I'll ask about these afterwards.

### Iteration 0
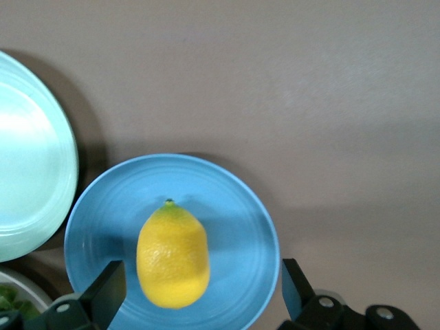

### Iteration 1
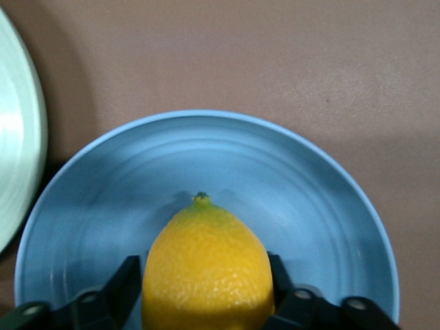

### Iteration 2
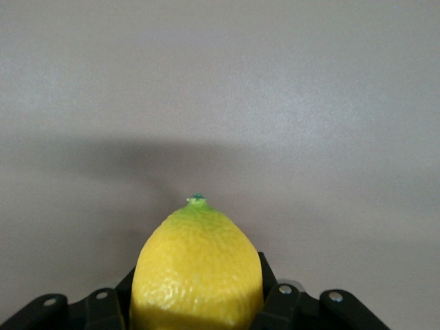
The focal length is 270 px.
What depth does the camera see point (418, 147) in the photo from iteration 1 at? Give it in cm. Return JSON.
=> {"answer_cm": 14.7}
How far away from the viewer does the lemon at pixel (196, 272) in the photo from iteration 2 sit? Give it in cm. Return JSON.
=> {"answer_cm": 9.6}
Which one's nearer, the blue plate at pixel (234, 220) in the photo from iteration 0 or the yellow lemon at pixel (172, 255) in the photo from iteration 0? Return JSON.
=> {"answer": "yellow lemon"}
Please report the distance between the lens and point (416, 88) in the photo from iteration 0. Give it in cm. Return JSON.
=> {"answer_cm": 23.3}
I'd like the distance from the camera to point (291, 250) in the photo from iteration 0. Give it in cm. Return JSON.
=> {"answer_cm": 26.2}
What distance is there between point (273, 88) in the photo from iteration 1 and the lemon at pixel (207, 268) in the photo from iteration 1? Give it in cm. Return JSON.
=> {"answer_cm": 10.2}
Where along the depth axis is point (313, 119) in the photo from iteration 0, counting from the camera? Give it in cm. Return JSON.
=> {"answer_cm": 24.1}
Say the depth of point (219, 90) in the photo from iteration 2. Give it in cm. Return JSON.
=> {"answer_cm": 21.1}
